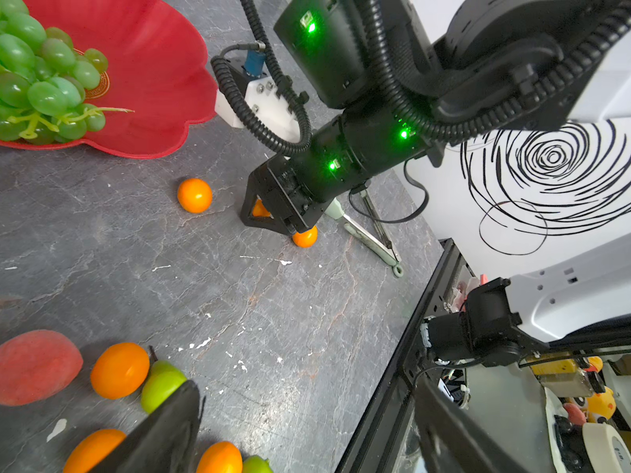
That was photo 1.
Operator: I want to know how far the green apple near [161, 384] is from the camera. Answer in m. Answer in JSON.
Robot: {"value_m": 0.181}
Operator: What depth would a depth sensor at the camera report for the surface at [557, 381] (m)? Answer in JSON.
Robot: {"value_m": 0.627}
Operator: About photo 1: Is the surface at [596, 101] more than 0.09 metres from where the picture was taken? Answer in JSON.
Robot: {"value": true}
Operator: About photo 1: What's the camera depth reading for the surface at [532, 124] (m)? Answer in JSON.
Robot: {"value_m": 0.151}
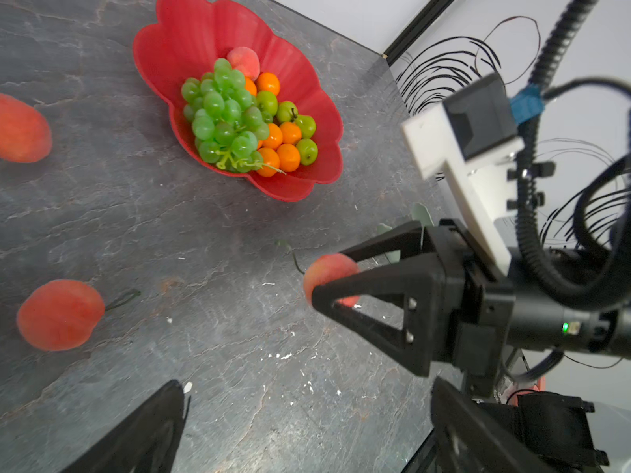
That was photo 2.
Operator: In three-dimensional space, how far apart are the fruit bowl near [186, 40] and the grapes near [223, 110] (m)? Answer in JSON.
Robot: {"value_m": 0.128}
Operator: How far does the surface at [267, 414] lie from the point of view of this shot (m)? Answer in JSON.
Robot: {"value_m": 0.247}
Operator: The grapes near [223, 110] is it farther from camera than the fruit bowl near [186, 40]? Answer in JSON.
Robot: {"value": false}
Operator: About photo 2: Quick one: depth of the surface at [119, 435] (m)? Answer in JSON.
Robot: {"value_m": 0.065}
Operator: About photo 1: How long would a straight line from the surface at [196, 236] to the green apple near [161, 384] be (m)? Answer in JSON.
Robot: {"value_m": 0.130}
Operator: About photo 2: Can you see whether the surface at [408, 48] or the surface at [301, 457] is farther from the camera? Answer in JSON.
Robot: {"value": "surface at [408, 48]"}
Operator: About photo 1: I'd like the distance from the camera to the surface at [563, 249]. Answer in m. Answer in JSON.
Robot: {"value_m": 0.550}
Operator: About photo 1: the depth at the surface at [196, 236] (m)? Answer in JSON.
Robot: {"value_m": 0.266}
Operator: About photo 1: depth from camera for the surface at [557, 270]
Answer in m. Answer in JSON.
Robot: {"value_m": 0.298}
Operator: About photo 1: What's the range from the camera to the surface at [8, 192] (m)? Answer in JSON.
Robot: {"value_m": 0.190}
